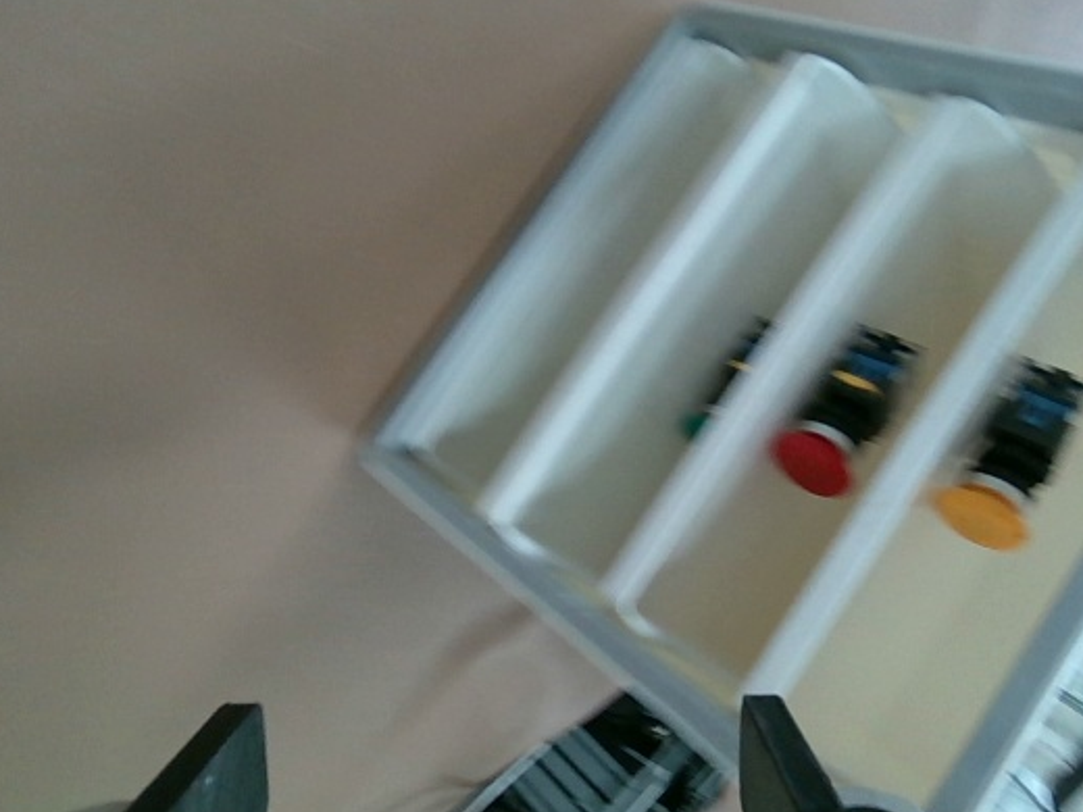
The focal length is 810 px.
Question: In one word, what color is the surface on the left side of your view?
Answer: Tan

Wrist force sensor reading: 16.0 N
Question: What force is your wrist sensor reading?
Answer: My wrist force sensor is reading 16.0 N.

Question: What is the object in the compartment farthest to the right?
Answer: It is a push button with a yellow-orange cap and a black body.

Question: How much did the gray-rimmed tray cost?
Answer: I can't tell the tray's price from this photo.

Question: will need to grip the red-capped button seen at (832,425), how wide is it
Report lengths in centimetres. A rough figure will do. Just the number.
Answer: 3

